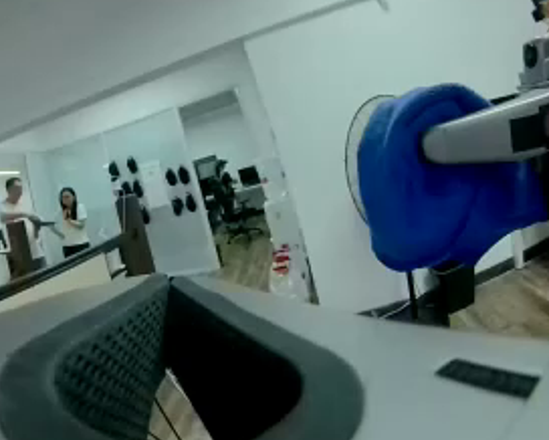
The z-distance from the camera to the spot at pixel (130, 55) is 1.9 metres.
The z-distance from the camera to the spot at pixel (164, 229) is 4.2 metres.
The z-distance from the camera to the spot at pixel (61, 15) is 1.8 metres.
